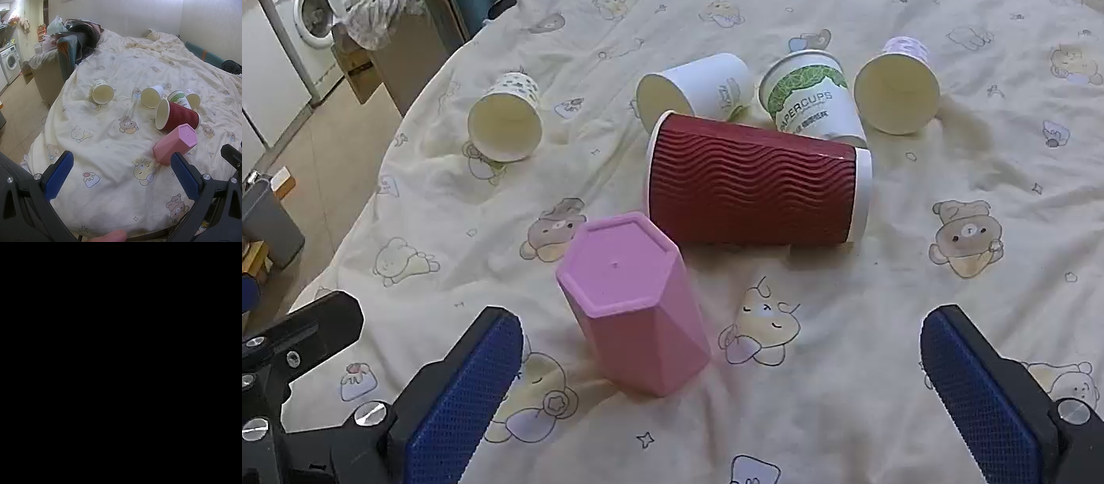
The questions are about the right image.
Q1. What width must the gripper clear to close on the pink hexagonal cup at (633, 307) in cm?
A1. 5.1 centimeters

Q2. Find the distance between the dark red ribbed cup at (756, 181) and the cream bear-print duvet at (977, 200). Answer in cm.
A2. 16.3 centimeters

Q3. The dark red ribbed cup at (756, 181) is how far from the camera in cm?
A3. 27.4 centimeters

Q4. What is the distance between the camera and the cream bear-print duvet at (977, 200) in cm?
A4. 30.7 centimeters

